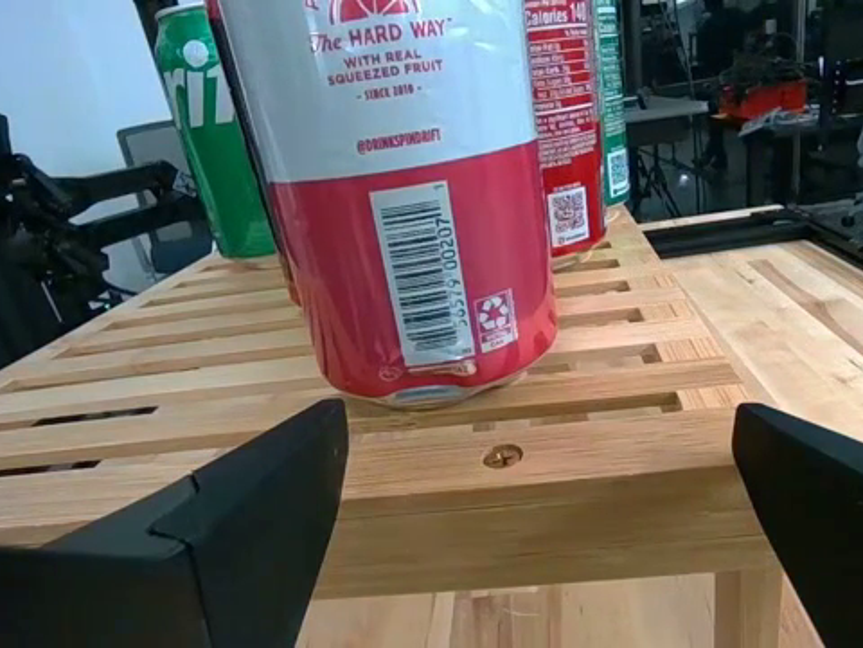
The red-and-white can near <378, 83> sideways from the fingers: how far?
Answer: Left: 3.4 cm.
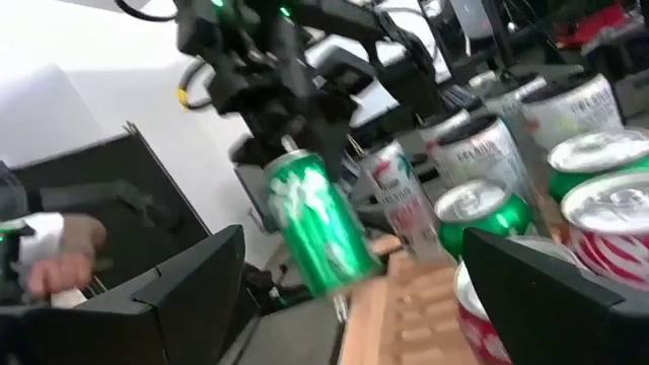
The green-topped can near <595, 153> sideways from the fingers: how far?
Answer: Right: 15.3 cm.
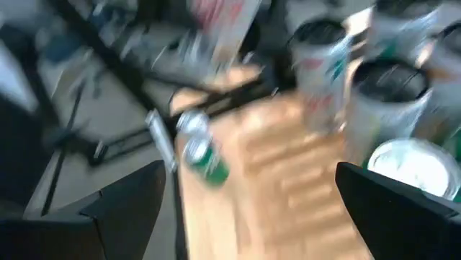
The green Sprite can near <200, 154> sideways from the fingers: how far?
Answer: Left: 7.8 cm.
